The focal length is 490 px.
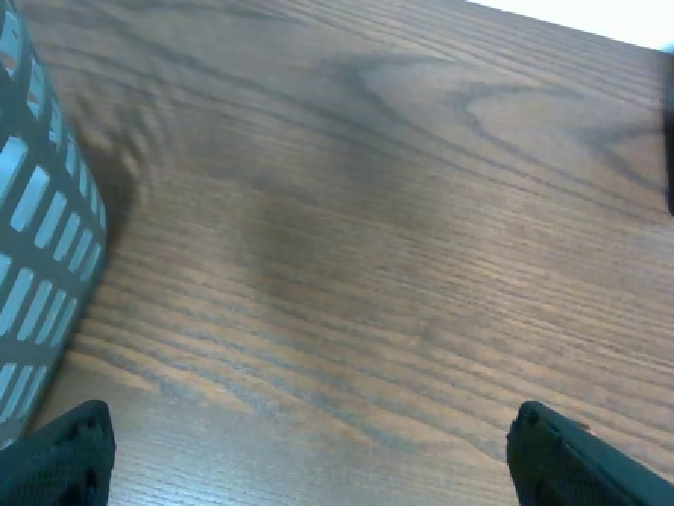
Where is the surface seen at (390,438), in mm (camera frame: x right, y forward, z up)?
(33, 303, -113)

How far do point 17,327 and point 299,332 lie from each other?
163mm

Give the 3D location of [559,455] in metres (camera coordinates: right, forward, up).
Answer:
(0.035, 0.080, -0.032)

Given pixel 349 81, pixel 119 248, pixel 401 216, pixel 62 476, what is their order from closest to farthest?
pixel 62 476 → pixel 119 248 → pixel 401 216 → pixel 349 81

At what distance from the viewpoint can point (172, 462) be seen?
28.1 centimetres

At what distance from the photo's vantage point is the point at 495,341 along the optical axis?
331mm

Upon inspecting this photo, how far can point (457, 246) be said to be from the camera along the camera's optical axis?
34.7 cm

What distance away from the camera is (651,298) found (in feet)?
1.17

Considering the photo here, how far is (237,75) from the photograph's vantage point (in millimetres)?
363

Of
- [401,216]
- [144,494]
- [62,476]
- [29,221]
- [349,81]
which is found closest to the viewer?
[62,476]

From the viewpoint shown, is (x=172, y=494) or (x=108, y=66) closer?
(x=172, y=494)

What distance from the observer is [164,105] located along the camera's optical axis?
1.140ft

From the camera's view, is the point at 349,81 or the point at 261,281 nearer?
the point at 261,281

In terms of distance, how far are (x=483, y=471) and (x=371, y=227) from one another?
170mm

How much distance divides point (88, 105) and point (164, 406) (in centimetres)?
21.5

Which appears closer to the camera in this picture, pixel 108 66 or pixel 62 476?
pixel 62 476

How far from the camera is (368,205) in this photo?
1.137 ft

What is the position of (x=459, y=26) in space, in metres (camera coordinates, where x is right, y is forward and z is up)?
(0.099, 0.405, 0.184)

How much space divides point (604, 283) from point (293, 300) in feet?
0.72

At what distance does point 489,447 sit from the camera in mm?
310

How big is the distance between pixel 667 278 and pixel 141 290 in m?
0.36

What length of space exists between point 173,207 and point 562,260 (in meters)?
0.27

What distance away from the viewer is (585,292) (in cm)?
35.0
